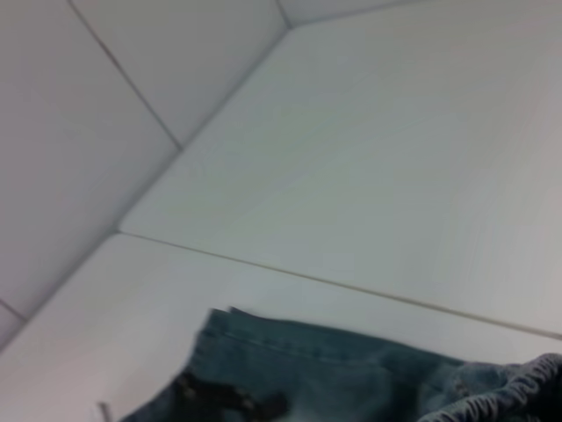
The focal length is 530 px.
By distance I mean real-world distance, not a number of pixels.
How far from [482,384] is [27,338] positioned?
65.8 cm

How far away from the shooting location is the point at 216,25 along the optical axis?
98.8 centimetres

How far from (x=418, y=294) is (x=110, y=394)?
366mm

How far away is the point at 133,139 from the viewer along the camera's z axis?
911mm

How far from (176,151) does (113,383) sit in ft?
1.550

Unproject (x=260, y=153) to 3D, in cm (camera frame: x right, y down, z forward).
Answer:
(-4.2, -9.3, 83.9)

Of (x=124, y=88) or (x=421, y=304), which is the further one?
(x=124, y=88)

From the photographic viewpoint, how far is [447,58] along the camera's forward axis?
2.487ft

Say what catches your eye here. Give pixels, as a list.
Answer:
- crinkled waistband (518,390)

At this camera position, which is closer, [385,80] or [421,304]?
[421,304]

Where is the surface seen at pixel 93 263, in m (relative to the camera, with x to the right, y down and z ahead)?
(-0.305, 0.081, 0.846)

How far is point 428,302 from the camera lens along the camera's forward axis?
1.605 feet

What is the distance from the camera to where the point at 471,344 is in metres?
0.440

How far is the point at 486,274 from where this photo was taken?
479mm

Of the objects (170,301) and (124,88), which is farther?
(124,88)

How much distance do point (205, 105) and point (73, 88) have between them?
25.0 cm

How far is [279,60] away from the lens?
3.485 ft

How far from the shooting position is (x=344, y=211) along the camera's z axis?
0.637m
